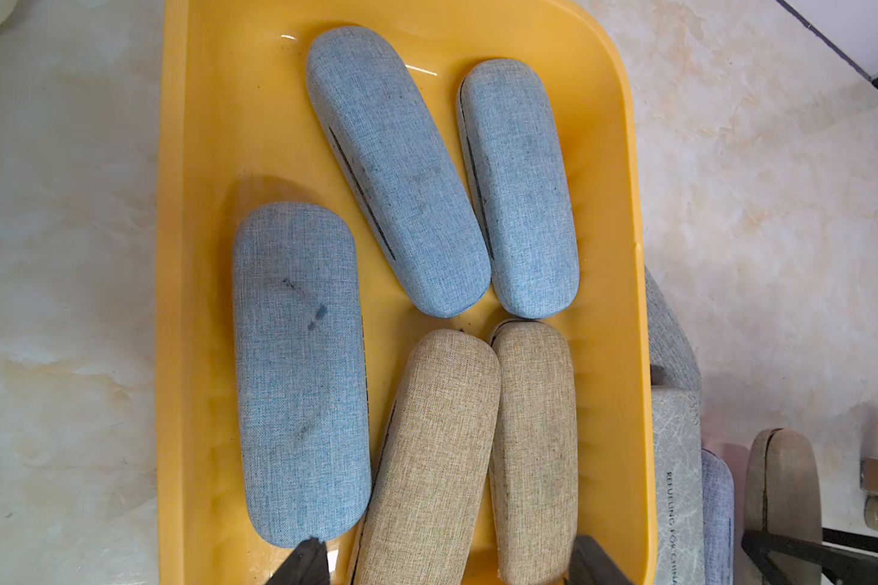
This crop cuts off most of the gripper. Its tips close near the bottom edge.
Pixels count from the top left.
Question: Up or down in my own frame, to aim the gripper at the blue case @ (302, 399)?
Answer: For pointing at the blue case @ (302, 399), the required vertical shift in the tool frame is down.

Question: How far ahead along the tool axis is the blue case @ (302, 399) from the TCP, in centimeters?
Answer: Around 9.4 cm to go.

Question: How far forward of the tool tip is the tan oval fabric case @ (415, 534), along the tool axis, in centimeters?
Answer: 8.0 cm ahead.

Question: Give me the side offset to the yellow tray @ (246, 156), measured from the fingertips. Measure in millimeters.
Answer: Roughly 104 mm left for the yellow tray @ (246, 156).

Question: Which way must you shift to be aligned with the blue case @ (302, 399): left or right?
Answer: Pretty sure it's left.

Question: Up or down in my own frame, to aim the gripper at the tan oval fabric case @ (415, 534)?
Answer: In the tool frame, pointing straight at the tan oval fabric case @ (415, 534) requires the gripper to move down.

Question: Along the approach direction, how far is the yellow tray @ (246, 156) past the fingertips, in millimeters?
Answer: 174 mm or so.

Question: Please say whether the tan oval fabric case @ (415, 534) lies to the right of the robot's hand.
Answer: No.

